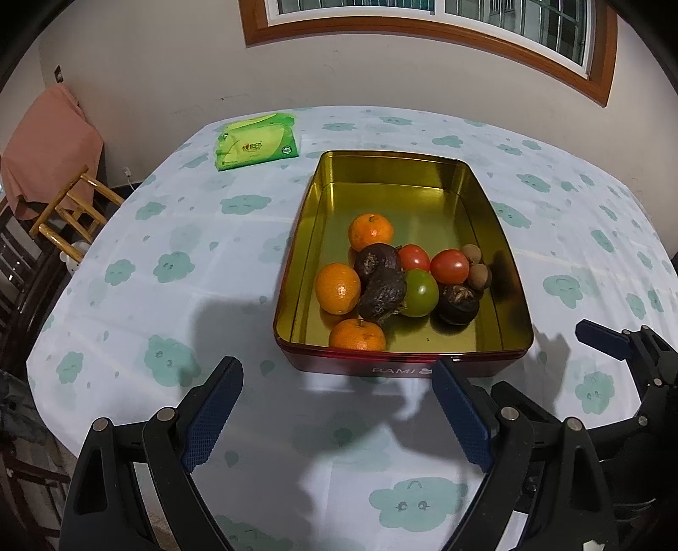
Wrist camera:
how far is it the point at <253, 196> to the point at <273, 151>
A) 93 mm B) 15 mm C) 27 mm D) 50 mm
A
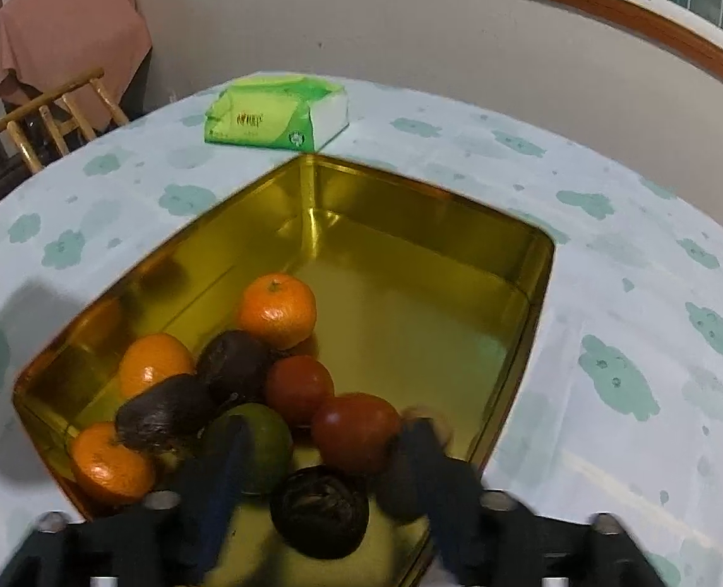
how far is it the point at <212, 276> to the point at <639, 473>
A) 185 mm B) 271 mm C) 126 mm
B
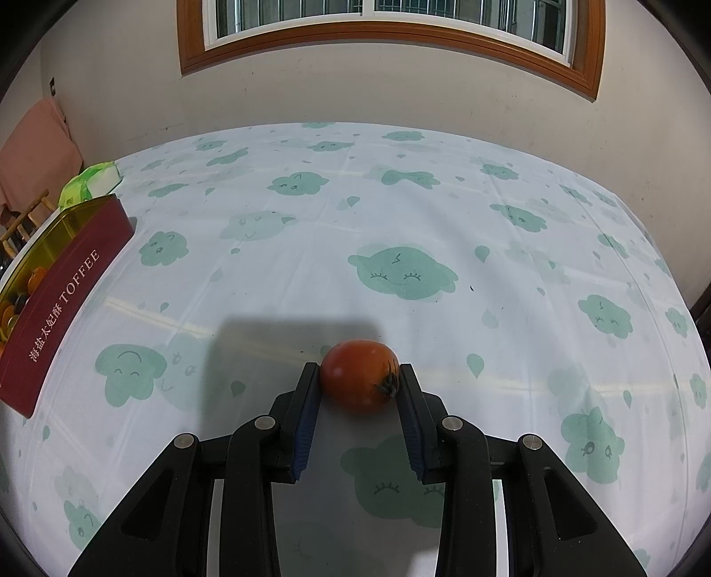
how far is it the point at <521, 356> to the point at <460, 147>
A) 615 mm B) 355 mm C) 205 mm
B
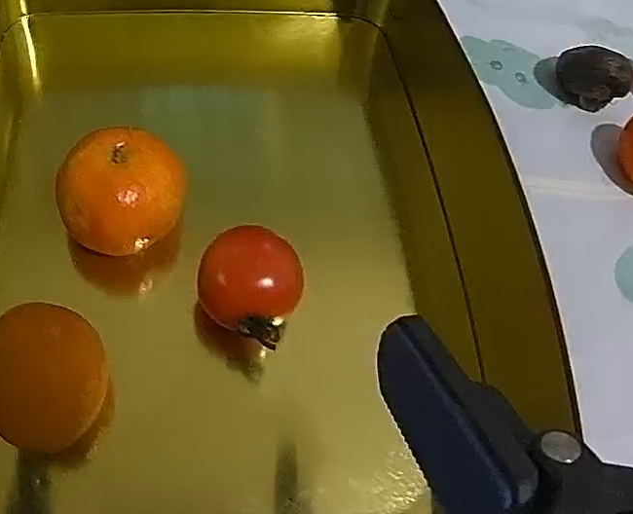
how far is it the point at <422, 367> to the point at <562, 171>
A) 333 mm B) 183 mm C) 101 mm
B
